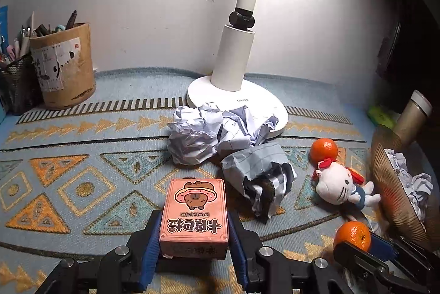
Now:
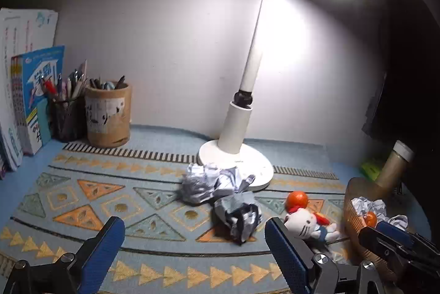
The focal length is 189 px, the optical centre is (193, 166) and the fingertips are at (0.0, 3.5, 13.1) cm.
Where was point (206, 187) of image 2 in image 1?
[207, 139]
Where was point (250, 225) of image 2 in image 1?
[282, 196]
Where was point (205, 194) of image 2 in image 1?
[206, 151]
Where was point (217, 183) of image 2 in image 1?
[220, 131]
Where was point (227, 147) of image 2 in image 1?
[224, 83]
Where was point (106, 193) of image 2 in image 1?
[64, 171]
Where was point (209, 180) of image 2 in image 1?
[209, 129]
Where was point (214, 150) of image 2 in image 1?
[208, 88]
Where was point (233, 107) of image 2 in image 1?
[229, 31]
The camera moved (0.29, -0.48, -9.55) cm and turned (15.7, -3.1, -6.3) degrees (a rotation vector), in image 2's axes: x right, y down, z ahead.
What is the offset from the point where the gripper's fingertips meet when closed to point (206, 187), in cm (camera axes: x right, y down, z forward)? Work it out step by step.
Match in image 1: (207, 139)
Lens distortion: small
With the camera's turn undone = (207, 139) rotated by (-15.7, 3.1, 6.3) degrees = (217, 193)
Parallax in x = 217 - 206 = 11 px
Pixels from centre = 217 - 193 = 24 px
Depth = (focal length · move right - pixels from centre · move ahead) / parallax = (189 · 0.29 - 24 · (-9.55)) / 11 = (54.81 - (-229.2)) / 11 = 284.01 / 11 = 25.8 cm
Right of the camera = (x - centre x) · depth / focal length = (206 - 193) · 25.8 / 189 = 1.8 cm
Down from the camera = (y - centre y) · depth / focal length = (187 - 166) · 25.8 / 189 = 2.9 cm
Offset = (right, down, depth) - fingertips = (1.8, 2.9, 25.8) - (0.0, 3.5, 13.1) = (1.8, -0.6, 12.7) cm
Between the fingers? no
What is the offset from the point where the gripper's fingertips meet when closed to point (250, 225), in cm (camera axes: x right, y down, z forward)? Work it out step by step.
Match in image 1: (282, 196)
Lens distortion: small
With the camera's turn undone = (282, 196) rotated by (-15.7, 3.1, 6.3) degrees = (297, 267)
Parallax in x = 297 - 250 = 47 px
Pixels from centre = 297 - 193 = 104 px
Depth = (focal length · move right - pixels from centre · move ahead) / parallax = (189 · 0.29 - 104 · (-9.55)) / 47 = (54.81 - (-993.2)) / 47 = 1048.01 / 47 = 22.3 cm
Right of the camera ≈ 7.3 cm
Down from the camera ≈ 7.5 cm
Offset = (right, down, depth) - fingertips = (7.3, 7.5, 22.3) - (0.0, 3.5, 13.1) = (7.3, 4.0, 9.2) cm
Between the fingers? no
